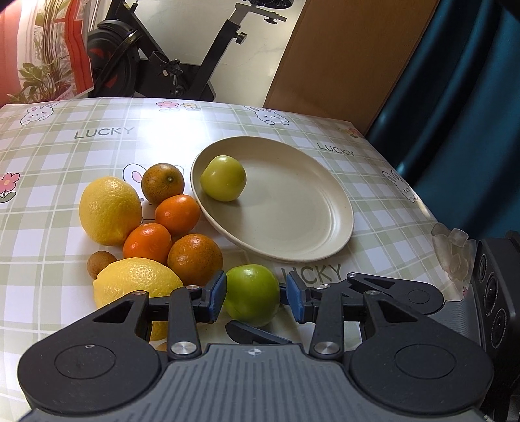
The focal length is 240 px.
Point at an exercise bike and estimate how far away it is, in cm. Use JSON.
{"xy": [169, 65], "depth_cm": 68.1}
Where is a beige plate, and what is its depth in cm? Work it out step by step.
Position in the image: (292, 234)
Endpoints: (197, 155), (346, 244)
Apparent span = sqrt((346 - 197)^2 + (244 - 155)^2) = 174 px
Physical span ≈ 18.6 cm
Distance = focal length * physical span / apparent span = 240 * 18.6 / 174 = 25.7 cm
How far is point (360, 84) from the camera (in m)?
0.54
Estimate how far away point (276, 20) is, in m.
0.69
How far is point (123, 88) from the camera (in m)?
0.90
